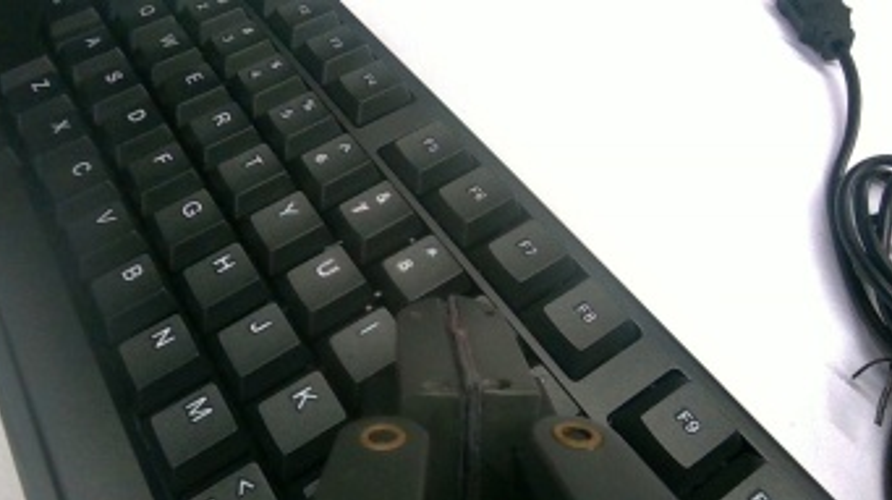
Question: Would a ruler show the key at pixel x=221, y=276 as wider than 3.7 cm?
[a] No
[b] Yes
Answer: [a] No

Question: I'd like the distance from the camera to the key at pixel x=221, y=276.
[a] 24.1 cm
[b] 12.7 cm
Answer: [b] 12.7 cm

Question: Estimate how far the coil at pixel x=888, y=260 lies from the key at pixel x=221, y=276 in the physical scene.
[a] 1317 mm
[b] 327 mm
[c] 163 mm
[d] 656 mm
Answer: [c] 163 mm

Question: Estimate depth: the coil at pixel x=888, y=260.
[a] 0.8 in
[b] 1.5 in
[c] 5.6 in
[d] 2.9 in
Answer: [c] 5.6 in

